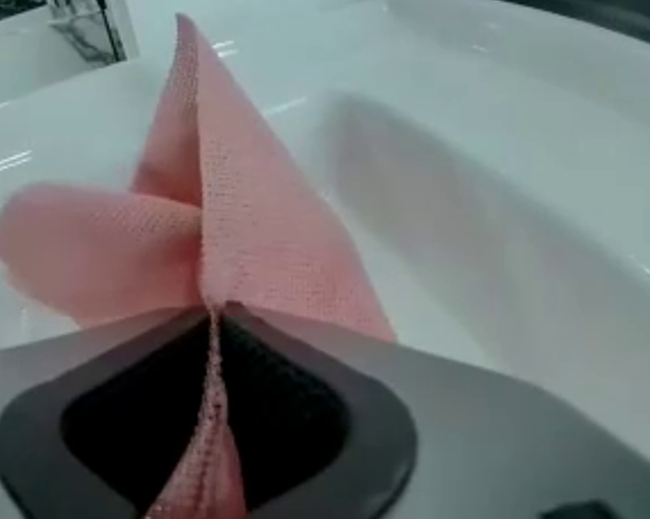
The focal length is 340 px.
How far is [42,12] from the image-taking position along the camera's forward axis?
1.389 feet

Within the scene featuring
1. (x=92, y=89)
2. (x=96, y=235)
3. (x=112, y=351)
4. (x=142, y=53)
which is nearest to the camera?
(x=112, y=351)

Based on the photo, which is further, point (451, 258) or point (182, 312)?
point (451, 258)

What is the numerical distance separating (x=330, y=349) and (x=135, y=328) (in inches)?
2.10

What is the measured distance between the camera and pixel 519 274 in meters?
0.120

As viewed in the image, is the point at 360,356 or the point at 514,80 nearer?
the point at 360,356

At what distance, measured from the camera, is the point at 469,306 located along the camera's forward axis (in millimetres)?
127

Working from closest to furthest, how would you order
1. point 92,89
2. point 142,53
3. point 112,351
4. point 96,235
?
point 112,351
point 96,235
point 92,89
point 142,53

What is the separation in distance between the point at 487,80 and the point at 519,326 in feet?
0.341

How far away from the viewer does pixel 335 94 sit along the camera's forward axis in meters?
0.145

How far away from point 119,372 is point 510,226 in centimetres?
12.1

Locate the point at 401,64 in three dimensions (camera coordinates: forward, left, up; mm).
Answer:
(157, -43, 93)

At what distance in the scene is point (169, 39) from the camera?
155mm

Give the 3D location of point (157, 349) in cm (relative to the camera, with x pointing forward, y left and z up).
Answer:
(8.3, 4.0, -2.5)

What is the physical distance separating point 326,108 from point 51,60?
1.212 ft

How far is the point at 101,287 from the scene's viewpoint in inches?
4.30

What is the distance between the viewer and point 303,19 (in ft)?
0.604

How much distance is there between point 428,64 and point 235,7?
118 millimetres

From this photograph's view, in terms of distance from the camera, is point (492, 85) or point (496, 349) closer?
point (496, 349)

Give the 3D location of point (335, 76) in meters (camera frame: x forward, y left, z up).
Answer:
(0.151, -0.009, 0.085)

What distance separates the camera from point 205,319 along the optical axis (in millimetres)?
104

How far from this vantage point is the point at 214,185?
11.3cm
